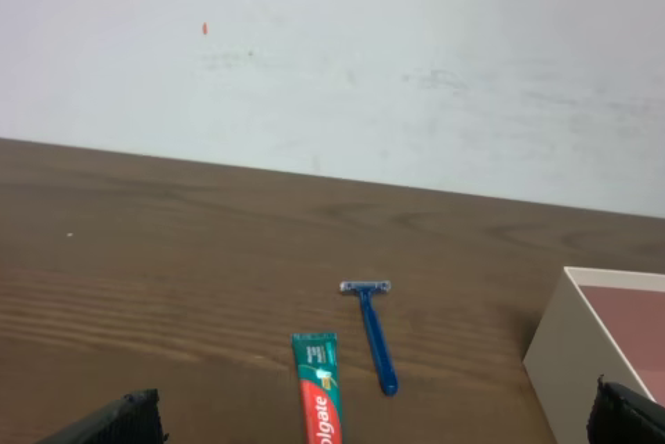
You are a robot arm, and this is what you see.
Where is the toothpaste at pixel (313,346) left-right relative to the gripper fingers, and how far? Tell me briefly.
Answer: Should be 3.9 centimeters left.
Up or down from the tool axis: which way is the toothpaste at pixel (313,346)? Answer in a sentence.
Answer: Move the gripper down.
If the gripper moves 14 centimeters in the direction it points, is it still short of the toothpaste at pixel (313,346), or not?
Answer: Yep
